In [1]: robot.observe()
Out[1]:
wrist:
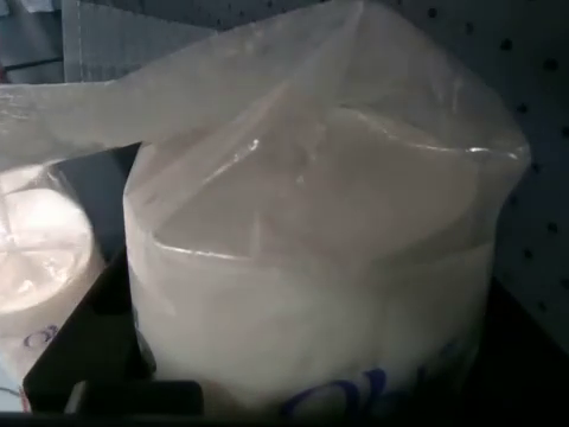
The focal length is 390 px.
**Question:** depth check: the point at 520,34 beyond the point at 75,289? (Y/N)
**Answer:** Y

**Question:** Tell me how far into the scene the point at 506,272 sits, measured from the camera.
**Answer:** Approximately 279 millimeters.

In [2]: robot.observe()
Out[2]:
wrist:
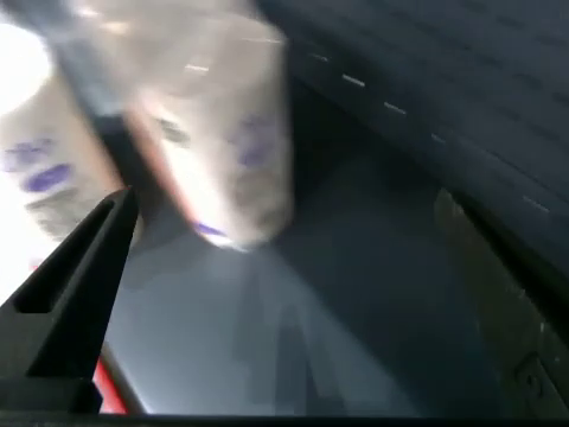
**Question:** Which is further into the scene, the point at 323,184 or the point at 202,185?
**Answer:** The point at 323,184, it's more distant.

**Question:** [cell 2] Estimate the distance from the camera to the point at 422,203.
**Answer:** About 317 millimeters.

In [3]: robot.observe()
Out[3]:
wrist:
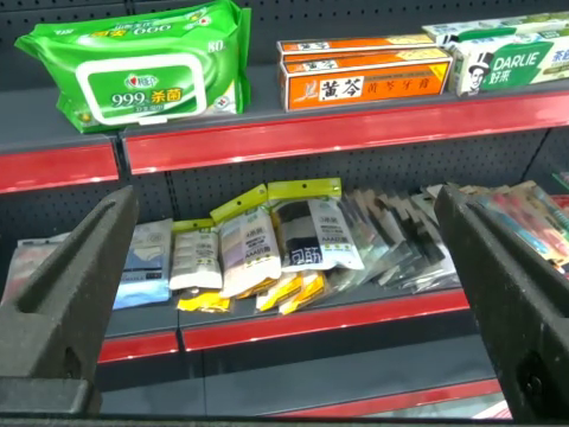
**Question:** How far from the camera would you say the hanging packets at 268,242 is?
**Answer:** Depth: 731 millimeters.

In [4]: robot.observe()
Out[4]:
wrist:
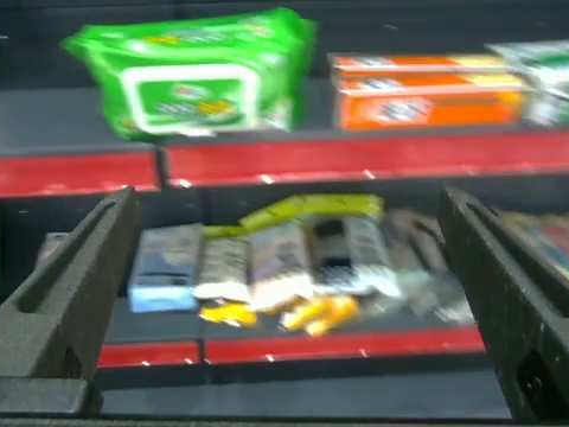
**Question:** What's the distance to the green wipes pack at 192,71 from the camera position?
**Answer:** Its depth is about 334 millimeters.

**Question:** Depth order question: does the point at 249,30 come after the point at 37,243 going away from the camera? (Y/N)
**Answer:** N

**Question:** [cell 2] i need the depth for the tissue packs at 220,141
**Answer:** Depth: 205 millimeters.

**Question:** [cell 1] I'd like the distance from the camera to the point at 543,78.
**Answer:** Estimated at 240 millimeters.

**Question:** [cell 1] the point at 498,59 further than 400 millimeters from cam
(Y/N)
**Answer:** N

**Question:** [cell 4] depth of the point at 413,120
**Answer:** I'd say 415 millimeters.

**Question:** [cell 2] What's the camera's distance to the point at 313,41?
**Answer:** Estimated at 372 millimeters.

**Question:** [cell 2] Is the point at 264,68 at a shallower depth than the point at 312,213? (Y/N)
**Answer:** Y

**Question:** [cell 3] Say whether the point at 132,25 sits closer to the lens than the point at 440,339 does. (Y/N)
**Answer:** Y

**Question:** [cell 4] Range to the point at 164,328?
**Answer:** The camera is 683 millimeters from the point at 164,328.

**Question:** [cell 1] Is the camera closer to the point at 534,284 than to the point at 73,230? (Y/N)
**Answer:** N

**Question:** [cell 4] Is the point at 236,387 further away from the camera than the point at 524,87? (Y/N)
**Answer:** Y

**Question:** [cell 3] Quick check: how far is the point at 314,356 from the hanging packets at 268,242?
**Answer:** About 442 millimeters, straight-line.

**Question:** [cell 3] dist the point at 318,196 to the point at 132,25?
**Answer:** 522 millimeters

